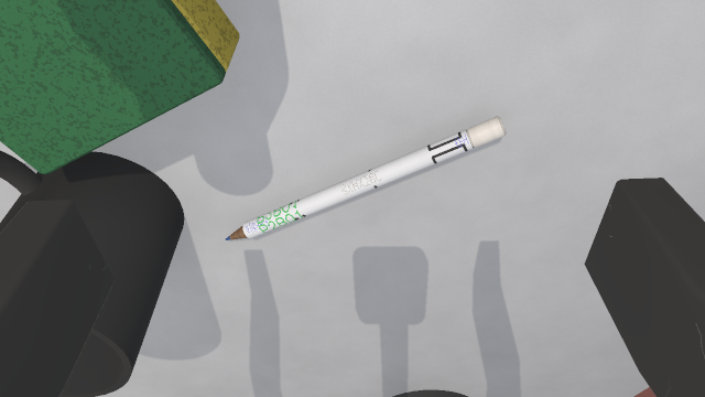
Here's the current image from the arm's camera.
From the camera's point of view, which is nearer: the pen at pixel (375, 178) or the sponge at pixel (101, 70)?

the sponge

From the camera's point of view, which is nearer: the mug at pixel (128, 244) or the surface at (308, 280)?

the mug at pixel (128, 244)

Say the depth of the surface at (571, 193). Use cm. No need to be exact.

about 24 cm

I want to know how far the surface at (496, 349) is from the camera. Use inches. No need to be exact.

about 13 in

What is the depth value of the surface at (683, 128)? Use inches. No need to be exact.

about 8 in

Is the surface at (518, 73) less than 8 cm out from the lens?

nope

